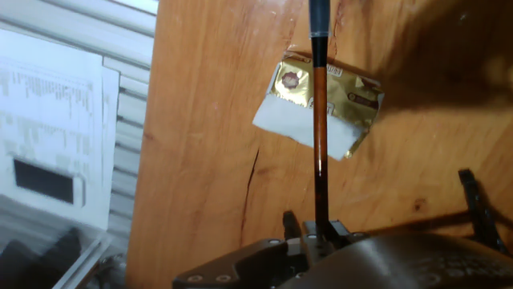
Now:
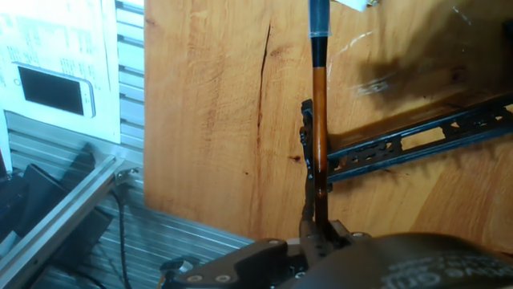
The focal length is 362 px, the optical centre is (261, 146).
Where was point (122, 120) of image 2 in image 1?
[111, 211]
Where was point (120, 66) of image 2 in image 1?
[115, 167]
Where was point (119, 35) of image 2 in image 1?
[116, 142]
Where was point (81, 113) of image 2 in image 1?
[71, 202]
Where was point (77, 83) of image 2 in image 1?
[70, 178]
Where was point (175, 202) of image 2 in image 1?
[156, 286]
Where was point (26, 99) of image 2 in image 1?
[17, 184]
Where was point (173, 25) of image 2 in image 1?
[170, 140]
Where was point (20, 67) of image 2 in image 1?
[15, 160]
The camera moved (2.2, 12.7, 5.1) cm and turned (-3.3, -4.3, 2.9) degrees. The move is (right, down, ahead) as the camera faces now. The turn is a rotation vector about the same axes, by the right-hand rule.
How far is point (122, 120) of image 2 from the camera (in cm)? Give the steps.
Same point in image 1: (111, 211)
Lens distortion: small
Corrected for the turn = (111, 211) rotated by (3.3, 4.3, -2.9) degrees = (146, 195)
Parallax in y = 195 - 120 = 75 px
Pixels from centre = 195 - 146 = 49 px
Depth = (focal length · move down - pixels from centre · move ahead) / parallax = (362 · 12.7 - 49 · 5.1) / 75 = (4597.4 - 249.9) / 75 = 4347.5 / 75 = 58.0 cm
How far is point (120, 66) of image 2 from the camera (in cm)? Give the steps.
Same point in image 1: (115, 167)
Lens distortion: small
Corrected for the turn = (115, 167) rotated by (3.3, 4.3, -2.9) degrees = (147, 152)
Parallax in y = 152 - 66 = 86 px
Pixels from centre = 152 - 146 = 6 px
Depth = (focal length · move down - pixels from centre · move ahead) / parallax = (362 · 12.7 - 6 · 5.1) / 86 = (4597.4 - 30.6) / 86 = 4566.8 / 86 = 53.1 cm
